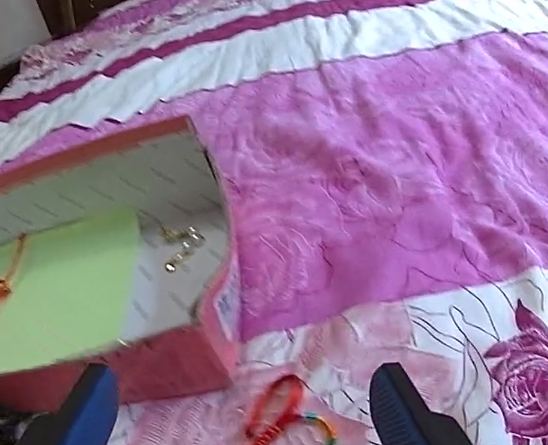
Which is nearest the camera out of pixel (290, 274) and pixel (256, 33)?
pixel (290, 274)
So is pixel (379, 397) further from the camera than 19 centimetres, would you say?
no
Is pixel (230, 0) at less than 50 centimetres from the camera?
no
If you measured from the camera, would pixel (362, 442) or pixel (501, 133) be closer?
pixel (362, 442)
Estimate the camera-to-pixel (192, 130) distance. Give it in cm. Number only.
29.8
